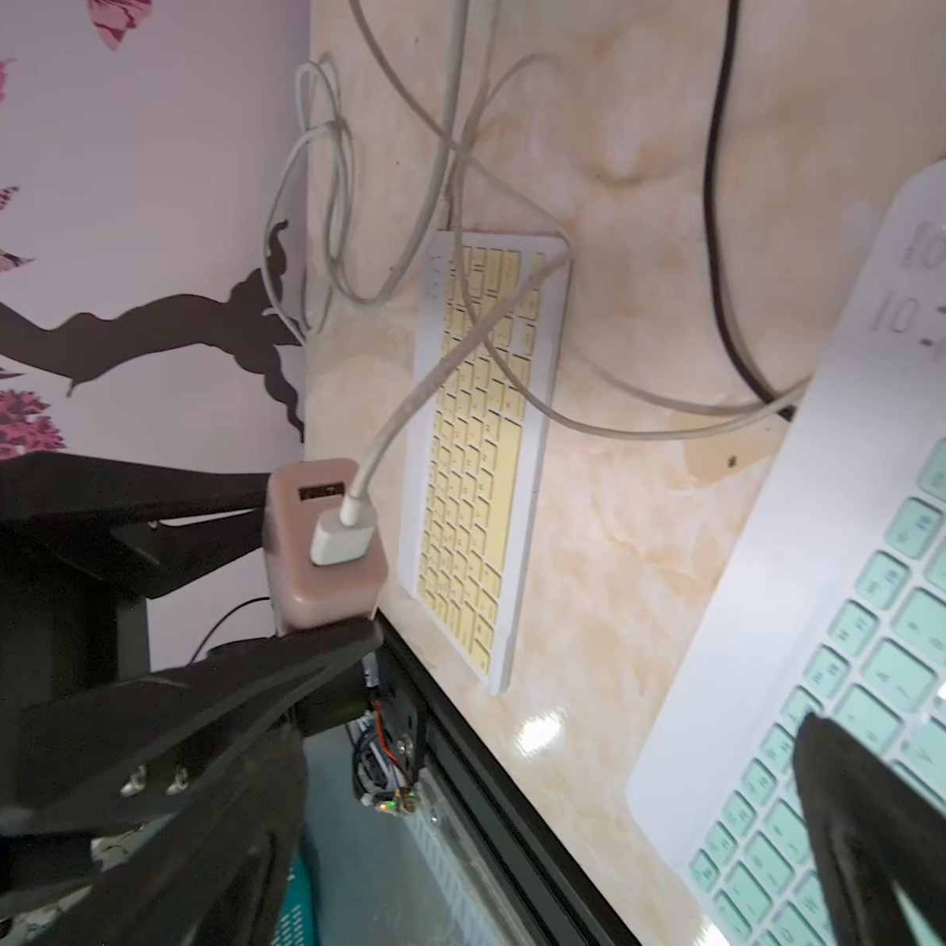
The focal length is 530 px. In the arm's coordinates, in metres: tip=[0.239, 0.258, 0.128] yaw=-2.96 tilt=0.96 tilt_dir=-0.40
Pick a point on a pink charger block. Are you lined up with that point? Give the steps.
Pink charger block: at (322, 590)
Where the gripper would land if lowered straight down: (820, 630)
Error right in the image ≈ -0.071 m
Error up in the image ≈ 0.017 m
Image right, in the arm's axes = (cos(yaw), sin(yaw)) = (cos(-2.96), sin(-2.96)) = (-0.984, -0.181)
Image up, in the arm's axes = (-sin(yaw), cos(yaw)) = (0.181, -0.984)
Move = error right * image right + error up * image up = -0.071 * (-0.984, -0.181) + 0.017 * (0.181, -0.984) = (0.073, -0.004) m
New position = tip + move = (0.239, 0.258) + (0.073, -0.004) = (0.312, 0.254) m
Distance to move = sqrt(0.073^2 + (-0.004)^2) = 0.073 m
Lined up (within 0.02 m)? 0.073 >= 0.02, so no
